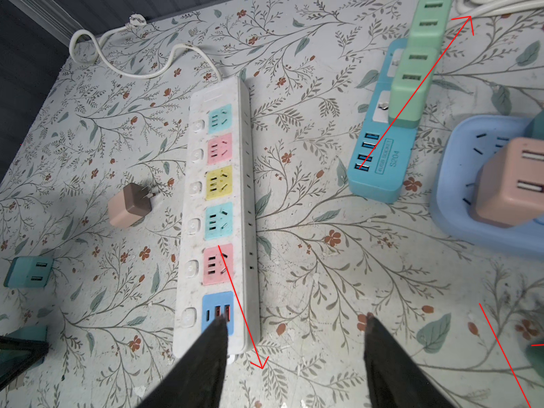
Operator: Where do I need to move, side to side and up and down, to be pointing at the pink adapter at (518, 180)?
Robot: 5.0 inches right and 1.5 inches up
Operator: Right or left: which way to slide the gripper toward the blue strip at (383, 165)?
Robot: Right
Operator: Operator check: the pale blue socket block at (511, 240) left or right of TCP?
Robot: Right
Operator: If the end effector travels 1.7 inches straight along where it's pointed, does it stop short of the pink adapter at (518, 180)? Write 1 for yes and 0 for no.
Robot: 1
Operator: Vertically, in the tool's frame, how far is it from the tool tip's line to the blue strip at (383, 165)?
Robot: 0.8 inches up
